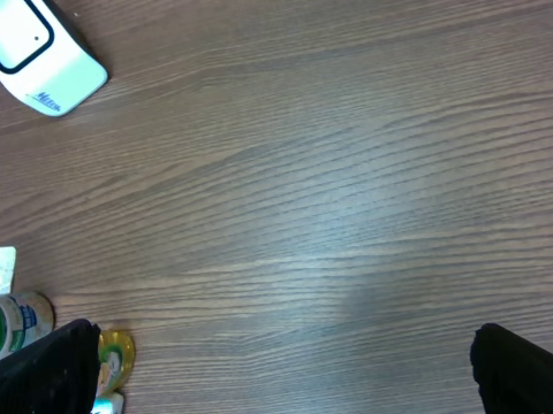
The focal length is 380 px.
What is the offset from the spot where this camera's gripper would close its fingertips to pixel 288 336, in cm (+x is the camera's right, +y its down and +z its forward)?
(0.8, 9.4, 27.5)

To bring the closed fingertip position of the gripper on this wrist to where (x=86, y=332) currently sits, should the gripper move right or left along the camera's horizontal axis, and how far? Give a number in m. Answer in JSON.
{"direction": "left", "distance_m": 0.051}

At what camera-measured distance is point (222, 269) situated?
39.3cm

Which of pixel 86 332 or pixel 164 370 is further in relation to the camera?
pixel 164 370

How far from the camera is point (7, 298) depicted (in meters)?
0.391

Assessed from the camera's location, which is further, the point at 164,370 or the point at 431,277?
the point at 164,370

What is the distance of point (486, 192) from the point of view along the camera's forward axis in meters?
0.346

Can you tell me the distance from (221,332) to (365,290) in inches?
6.01

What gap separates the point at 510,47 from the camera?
35.7 cm

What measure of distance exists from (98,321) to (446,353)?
1.184ft

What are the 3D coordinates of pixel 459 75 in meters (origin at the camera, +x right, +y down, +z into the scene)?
(0.184, -0.133, 0.365)

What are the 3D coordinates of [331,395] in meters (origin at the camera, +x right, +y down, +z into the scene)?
(0.053, 0.180, 0.355)

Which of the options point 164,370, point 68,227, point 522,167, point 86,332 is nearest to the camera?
point 86,332

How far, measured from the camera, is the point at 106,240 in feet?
1.400

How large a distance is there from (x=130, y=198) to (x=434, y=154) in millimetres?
329

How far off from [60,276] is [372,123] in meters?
0.385

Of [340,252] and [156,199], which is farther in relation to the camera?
[156,199]

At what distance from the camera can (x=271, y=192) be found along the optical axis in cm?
39.2

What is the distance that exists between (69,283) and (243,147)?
0.249 m

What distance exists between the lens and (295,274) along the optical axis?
1.234ft

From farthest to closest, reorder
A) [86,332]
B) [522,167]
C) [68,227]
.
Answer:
1. [68,227]
2. [522,167]
3. [86,332]

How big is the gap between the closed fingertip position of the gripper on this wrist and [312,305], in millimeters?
283

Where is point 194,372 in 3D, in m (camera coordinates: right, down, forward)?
(-0.084, 0.169, 0.387)

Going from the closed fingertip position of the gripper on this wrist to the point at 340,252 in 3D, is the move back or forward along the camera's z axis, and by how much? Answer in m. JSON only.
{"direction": "forward", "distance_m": 0.274}

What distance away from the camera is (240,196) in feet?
1.309

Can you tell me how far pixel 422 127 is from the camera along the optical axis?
0.366 metres

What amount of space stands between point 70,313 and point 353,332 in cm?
31.0
